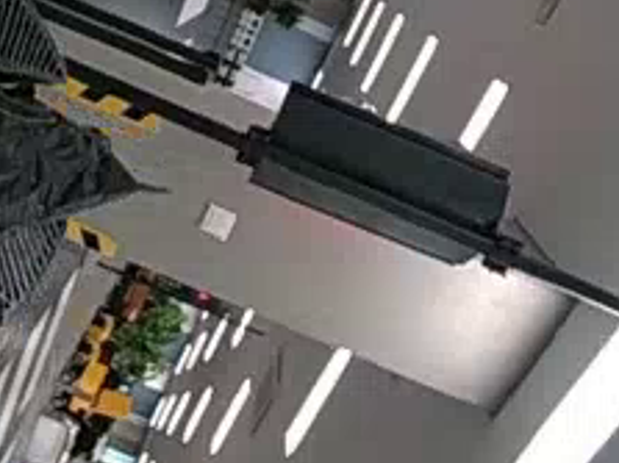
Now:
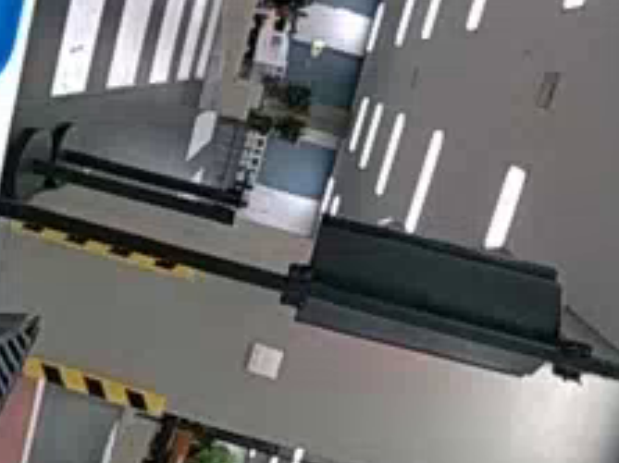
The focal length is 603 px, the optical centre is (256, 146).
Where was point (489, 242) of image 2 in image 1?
[459, 150]
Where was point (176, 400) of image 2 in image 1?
[128, 245]
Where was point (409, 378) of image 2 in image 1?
[352, 256]
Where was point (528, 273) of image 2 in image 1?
[481, 169]
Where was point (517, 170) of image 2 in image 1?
[500, 84]
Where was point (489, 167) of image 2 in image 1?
[474, 79]
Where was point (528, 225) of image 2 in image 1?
[500, 142]
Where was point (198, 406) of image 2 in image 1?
[153, 259]
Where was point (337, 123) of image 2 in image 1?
[335, 15]
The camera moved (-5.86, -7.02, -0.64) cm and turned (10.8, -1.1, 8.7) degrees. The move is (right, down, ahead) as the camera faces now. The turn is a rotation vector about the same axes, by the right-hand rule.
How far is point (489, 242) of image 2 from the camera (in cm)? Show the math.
In image 1: (459, 150)
Lens distortion: small
Corrected for the turn = (459, 150) rotated by (-10.8, 1.1, -8.7) degrees = (482, 232)
Parallax in y = 232 − 242 = -10 px
Pixels from centre = 232 − 146 = 86 px
Depth = (focal length × move down − pixels from centre × move ahead) ÷ parallax = (603 × (-7.02) − 86 × (-0.64)) ÷ (-10) = (-4233.06 − (-55.04)) ÷ (-10) = -4178.02 ÷ (-10) = 417.8 cm
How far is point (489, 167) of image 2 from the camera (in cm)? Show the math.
In image 1: (474, 79)
Lens distortion: small
Corrected for the turn = (474, 79) rotated by (-10.8, 1.1, -8.7) degrees = (481, 159)
Parallax in x = 481 − 489 = -8 px, too small to triangulate
Estimated depth ≈ 465.0 cm
